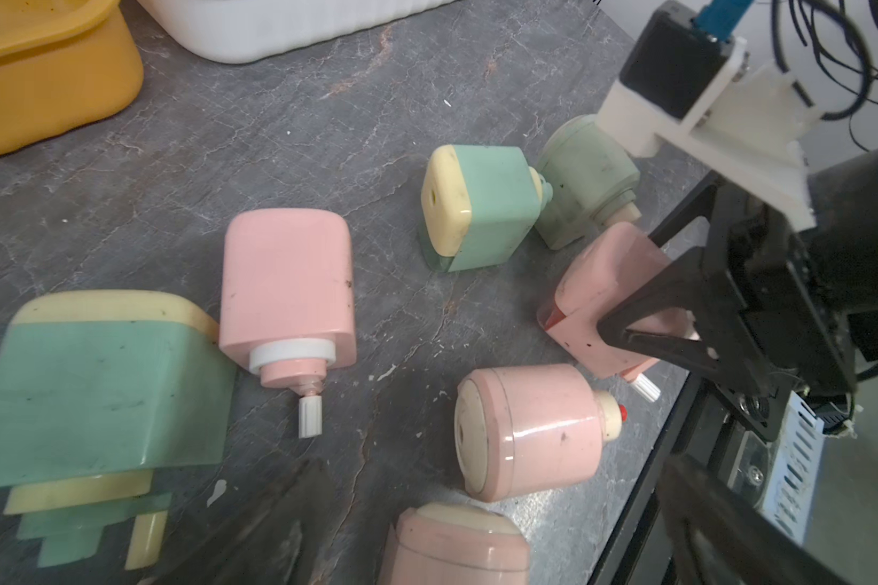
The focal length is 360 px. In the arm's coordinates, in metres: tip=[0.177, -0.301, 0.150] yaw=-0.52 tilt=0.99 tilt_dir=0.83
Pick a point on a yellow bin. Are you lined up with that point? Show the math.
Yellow bin: at (73, 49)
Where the gripper would land, going straight down: (414, 471)
Gap right in the image ≈ -0.212 m
Gap up in the image ≈ 0.191 m
Image right, in the arm's axes = (cos(yaw), sin(yaw)) = (cos(-0.52), sin(-0.52)) = (0.868, -0.497)
Image up, in the arm's axes = (-sin(yaw), cos(yaw)) = (0.497, 0.868)
Move = gap right × image right + gap up × image up = -0.212 × (0.868, -0.497) + 0.191 × (0.497, 0.868) = (-0.089, 0.271) m
Goal = tip + move = (0.177, -0.301) + (-0.089, 0.271) = (0.088, -0.030) m
Distance to move = √((-0.089)² + 0.271²) = 0.285 m
Lined up (within 0.02 m)? 0.285 ≥ 0.02, so no
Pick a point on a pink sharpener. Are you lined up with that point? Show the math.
Pink sharpener: at (287, 337)
Where the gripper would land, going straight down: (414, 471)
Gap right in the image ≈ -0.069 m
Gap up in the image ≈ 0.048 m
Image right, in the arm's axes = (cos(yaw), sin(yaw)) = (cos(-0.52), sin(-0.52)) = (0.868, -0.497)
Image up, in the arm's axes = (-sin(yaw), cos(yaw)) = (0.497, 0.868)
Move = gap right × image right + gap up × image up = -0.069 × (0.868, -0.497) + 0.048 × (0.497, 0.868) = (-0.036, 0.076) m
Goal = tip + move = (0.177, -0.301) + (-0.036, 0.076) = (0.141, -0.225) m
Distance to move = √((-0.036)² + 0.076²) = 0.084 m
Lined up (within 0.02 m)? 0.084 ≥ 0.02, so no
